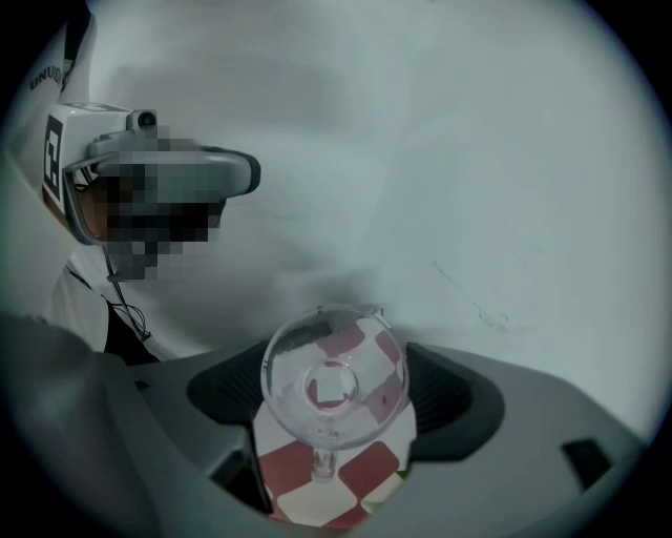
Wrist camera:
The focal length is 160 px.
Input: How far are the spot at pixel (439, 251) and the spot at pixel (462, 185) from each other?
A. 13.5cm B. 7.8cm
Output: A
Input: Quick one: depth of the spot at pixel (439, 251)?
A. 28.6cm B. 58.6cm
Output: A
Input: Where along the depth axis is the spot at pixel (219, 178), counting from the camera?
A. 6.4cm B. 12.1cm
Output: A
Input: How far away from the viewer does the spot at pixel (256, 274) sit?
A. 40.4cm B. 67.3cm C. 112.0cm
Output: A
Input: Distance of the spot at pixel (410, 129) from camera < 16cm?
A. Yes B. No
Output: B
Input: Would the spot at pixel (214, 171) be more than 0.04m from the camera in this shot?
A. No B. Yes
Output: B
